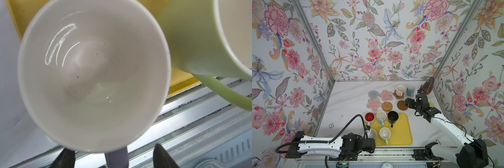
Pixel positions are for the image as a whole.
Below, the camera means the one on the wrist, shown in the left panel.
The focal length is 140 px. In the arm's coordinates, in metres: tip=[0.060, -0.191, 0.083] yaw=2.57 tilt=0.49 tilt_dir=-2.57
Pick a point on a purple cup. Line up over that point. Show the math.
Purple cup: at (94, 69)
Going straight down, the gripper lands at: (113, 153)
Gap right in the image ≈ -0.007 m
Gap up in the image ≈ 0.054 m
Image right, in the arm's axes = (cos(yaw), sin(yaw)) = (cos(2.57), sin(2.57)) = (-0.841, 0.541)
Image up, in the arm's axes = (-sin(yaw), cos(yaw)) = (-0.541, -0.841)
Move = gap right × image right + gap up × image up = -0.007 × (-0.841, 0.541) + 0.054 × (-0.541, -0.841) = (-0.023, -0.049) m
New position = tip + move = (0.060, -0.191) + (-0.023, -0.049) = (0.037, -0.240) m
Distance to move = √((-0.023)² + (-0.049)²) = 0.054 m
Lined up to begin with (within 0.02 m)? 0.054 ≥ 0.02, so no
